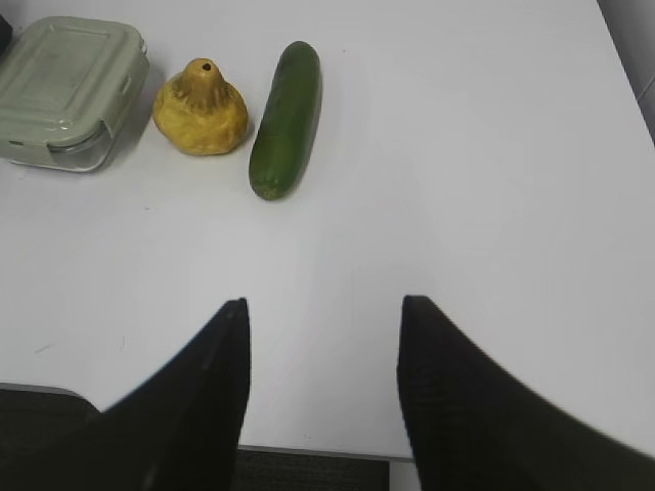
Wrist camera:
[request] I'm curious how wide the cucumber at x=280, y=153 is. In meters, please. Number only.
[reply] 0.046
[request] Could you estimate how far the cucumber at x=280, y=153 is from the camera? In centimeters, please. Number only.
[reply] 38.5
